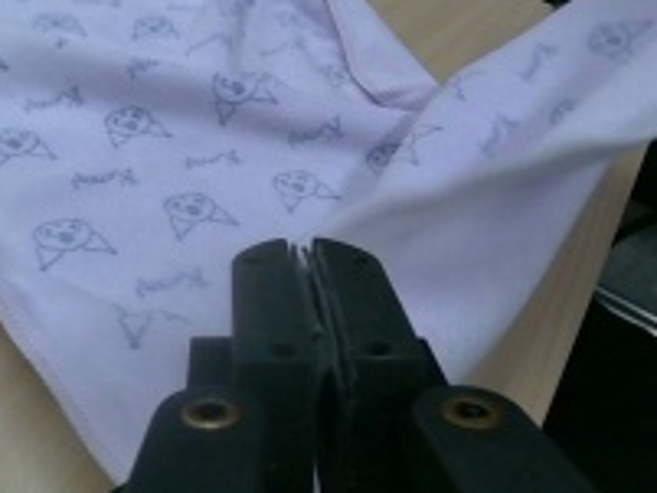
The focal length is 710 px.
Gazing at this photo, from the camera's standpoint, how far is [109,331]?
221 mm

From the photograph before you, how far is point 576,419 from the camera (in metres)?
0.368

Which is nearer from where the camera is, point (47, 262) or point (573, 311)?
point (47, 262)

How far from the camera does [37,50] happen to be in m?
0.313

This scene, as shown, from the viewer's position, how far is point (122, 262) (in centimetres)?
25.1

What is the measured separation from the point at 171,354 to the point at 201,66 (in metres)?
0.168

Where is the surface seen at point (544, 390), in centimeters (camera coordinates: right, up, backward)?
(7.8, -5.3, -27.3)

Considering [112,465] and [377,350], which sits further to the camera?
[112,465]

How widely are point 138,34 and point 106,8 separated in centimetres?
3.2

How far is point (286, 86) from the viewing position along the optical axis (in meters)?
0.358

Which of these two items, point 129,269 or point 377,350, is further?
point 129,269

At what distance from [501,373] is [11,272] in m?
0.181

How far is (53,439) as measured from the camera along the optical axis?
199 millimetres

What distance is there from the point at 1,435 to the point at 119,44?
22.2 centimetres

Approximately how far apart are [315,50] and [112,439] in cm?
27.8

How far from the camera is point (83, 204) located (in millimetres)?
267

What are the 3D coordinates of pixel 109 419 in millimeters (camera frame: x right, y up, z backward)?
(-62, -49, -193)

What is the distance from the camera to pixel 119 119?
311mm

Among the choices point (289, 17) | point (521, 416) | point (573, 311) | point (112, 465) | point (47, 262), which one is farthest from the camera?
point (289, 17)

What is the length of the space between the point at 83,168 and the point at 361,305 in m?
0.223

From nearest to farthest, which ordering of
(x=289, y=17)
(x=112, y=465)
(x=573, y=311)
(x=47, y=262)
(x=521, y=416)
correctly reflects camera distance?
(x=521, y=416), (x=112, y=465), (x=47, y=262), (x=573, y=311), (x=289, y=17)

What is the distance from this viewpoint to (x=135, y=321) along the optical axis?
229 mm

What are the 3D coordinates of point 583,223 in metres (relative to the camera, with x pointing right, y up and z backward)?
(0.123, 0.011, -0.368)
